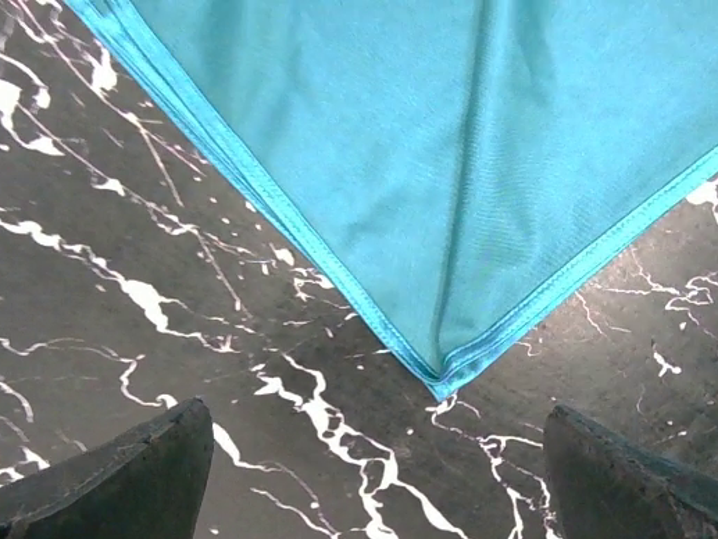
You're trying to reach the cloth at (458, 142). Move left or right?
right
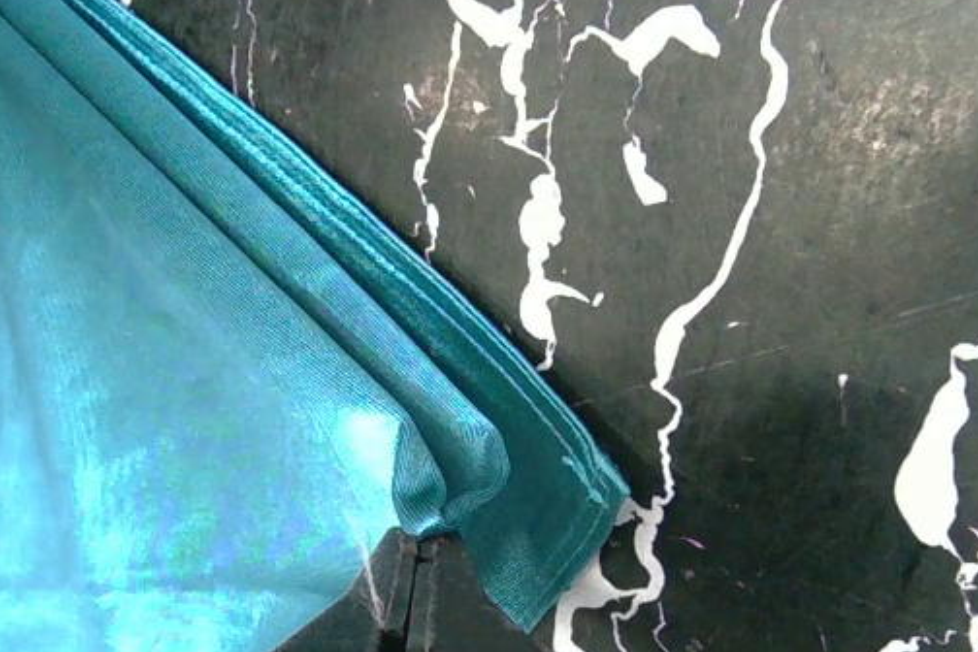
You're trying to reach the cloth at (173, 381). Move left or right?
left
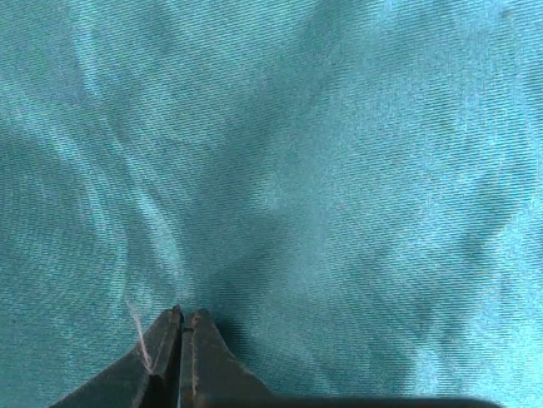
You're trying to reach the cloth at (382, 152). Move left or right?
right
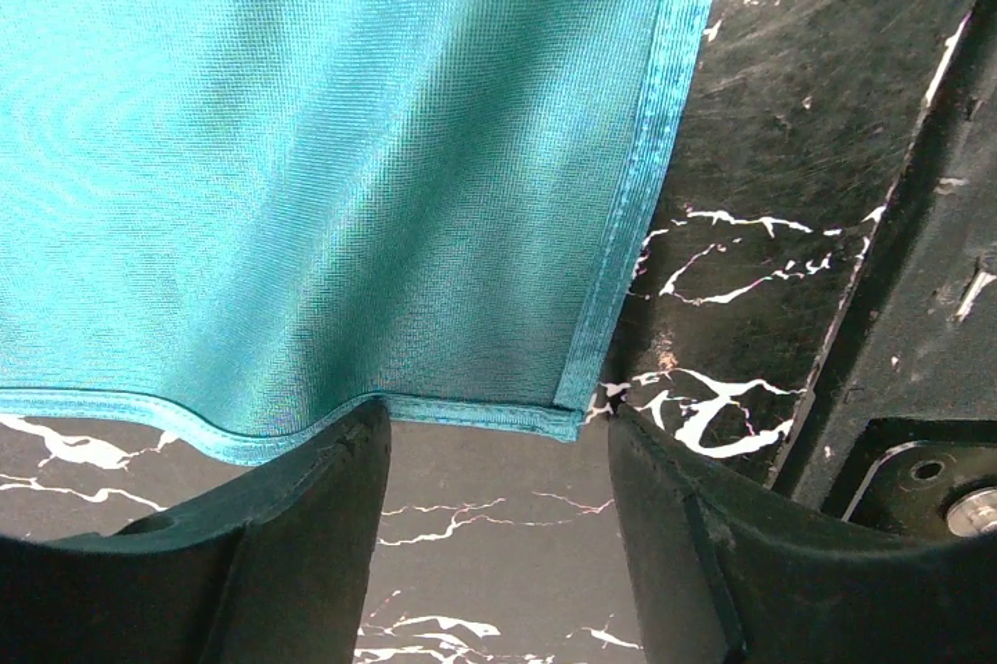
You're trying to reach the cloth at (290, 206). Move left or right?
left
